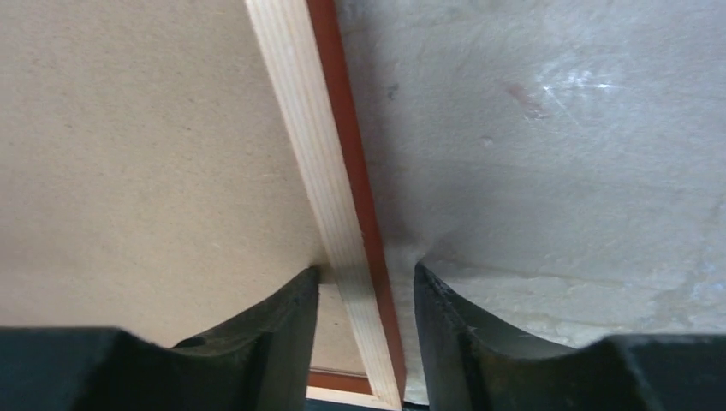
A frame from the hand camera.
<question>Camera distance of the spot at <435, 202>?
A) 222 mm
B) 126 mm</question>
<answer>B) 126 mm</answer>
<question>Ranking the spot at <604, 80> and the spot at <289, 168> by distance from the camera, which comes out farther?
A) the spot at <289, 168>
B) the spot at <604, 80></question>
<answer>A) the spot at <289, 168></answer>
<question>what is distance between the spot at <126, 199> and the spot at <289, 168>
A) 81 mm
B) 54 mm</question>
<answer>A) 81 mm</answer>
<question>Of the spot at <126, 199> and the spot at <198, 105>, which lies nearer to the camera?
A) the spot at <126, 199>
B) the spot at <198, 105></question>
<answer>B) the spot at <198, 105></answer>
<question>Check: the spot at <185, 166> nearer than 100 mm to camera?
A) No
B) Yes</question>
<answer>A) No</answer>
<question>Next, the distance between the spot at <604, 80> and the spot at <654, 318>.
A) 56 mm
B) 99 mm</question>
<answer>B) 99 mm</answer>
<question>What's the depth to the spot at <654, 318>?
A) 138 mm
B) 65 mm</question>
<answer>A) 138 mm</answer>
